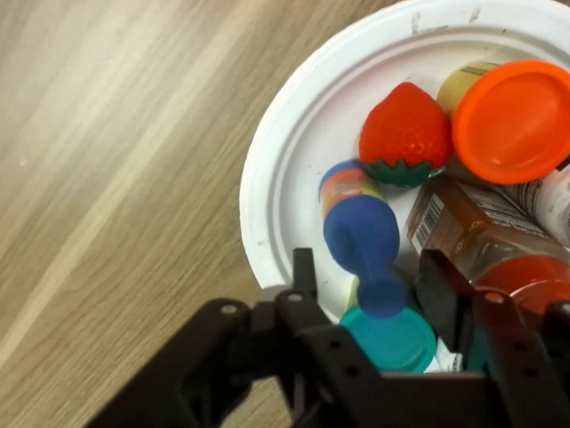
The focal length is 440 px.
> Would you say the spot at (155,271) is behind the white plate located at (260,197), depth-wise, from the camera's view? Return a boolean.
True
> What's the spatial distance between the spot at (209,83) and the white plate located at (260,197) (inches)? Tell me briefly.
Straight line: 2.6 in.
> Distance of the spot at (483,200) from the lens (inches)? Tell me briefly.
Around 8.1 in.
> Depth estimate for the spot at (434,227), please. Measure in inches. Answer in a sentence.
It's about 8.4 in away.
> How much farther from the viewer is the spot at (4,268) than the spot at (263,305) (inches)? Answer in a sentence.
That's about 5.9 in.
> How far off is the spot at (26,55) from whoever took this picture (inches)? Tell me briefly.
Roughly 8.9 in from the viewpoint.
